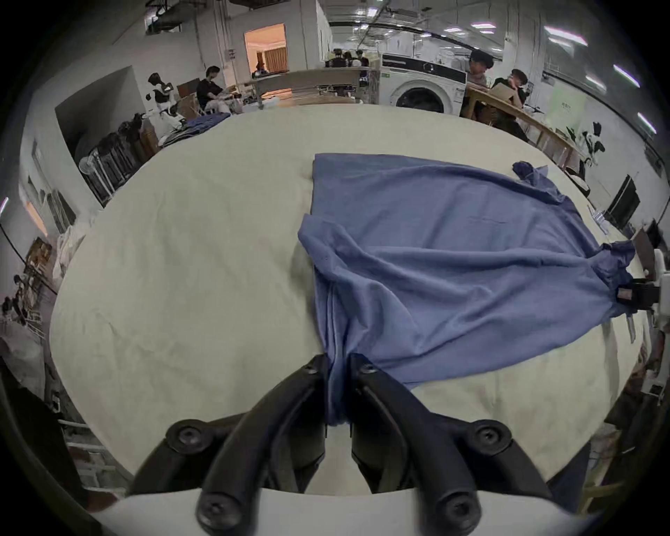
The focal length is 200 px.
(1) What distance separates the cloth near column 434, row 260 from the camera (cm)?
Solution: Depth: 18.6 cm.
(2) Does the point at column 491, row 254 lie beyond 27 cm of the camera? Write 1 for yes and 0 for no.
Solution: 0
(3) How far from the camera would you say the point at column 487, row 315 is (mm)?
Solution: The point at column 487, row 315 sits about 155 mm away.
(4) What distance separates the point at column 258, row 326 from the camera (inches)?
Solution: 6.2 in, roughly.
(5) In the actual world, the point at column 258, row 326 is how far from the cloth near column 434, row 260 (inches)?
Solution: That's roughly 7.0 in.
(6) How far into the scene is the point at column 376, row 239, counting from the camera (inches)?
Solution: 8.3 in or so.
